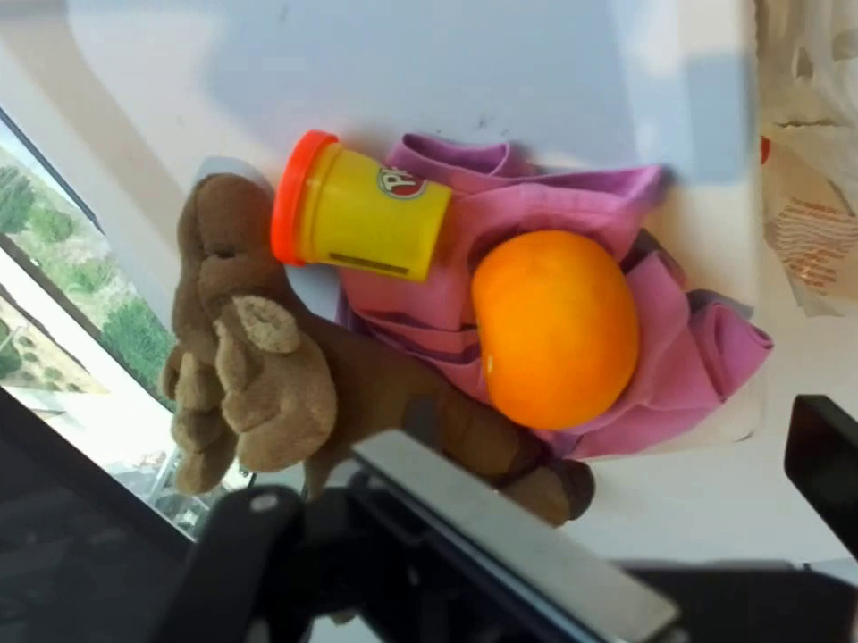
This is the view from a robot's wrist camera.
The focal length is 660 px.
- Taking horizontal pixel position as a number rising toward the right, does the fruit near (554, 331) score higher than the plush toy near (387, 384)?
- Yes
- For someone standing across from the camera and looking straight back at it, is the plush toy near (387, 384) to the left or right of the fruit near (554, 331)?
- Right
